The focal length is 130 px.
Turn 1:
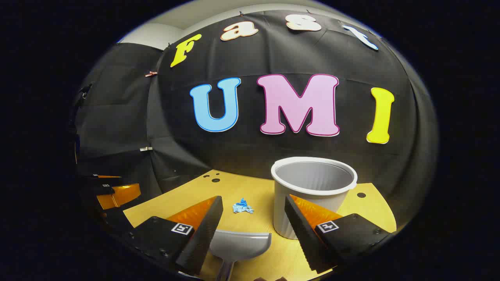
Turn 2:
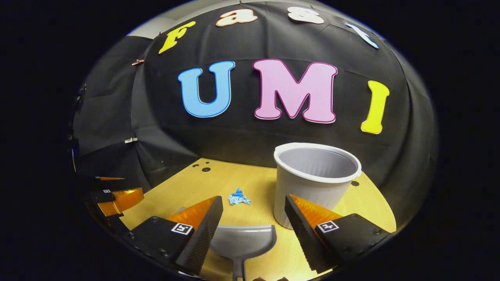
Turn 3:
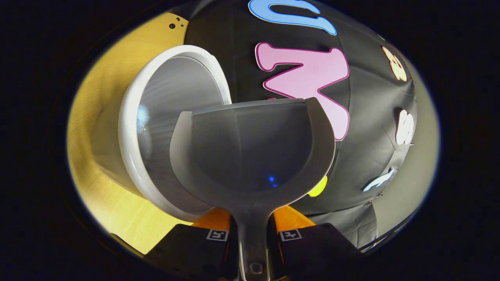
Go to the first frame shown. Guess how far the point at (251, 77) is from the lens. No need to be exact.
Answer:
It's roughly 533 mm from the lens.
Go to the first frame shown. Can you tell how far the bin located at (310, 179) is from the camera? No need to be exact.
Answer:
Approximately 367 mm.
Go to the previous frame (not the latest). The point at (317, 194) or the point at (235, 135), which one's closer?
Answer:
The point at (317, 194), by the look of it.
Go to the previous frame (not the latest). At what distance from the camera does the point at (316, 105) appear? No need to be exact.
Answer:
Depth: 459 mm.
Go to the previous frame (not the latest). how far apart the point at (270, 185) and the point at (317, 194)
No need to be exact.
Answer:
It comes to 340 mm.
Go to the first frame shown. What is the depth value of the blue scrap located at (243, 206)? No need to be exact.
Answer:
Maybe 432 mm.
